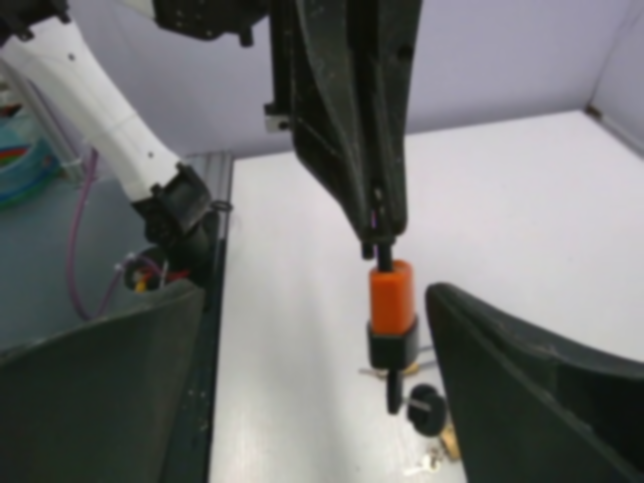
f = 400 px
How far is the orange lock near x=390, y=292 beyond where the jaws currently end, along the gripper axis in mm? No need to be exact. 9 mm.
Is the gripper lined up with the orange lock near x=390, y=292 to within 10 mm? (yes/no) No.
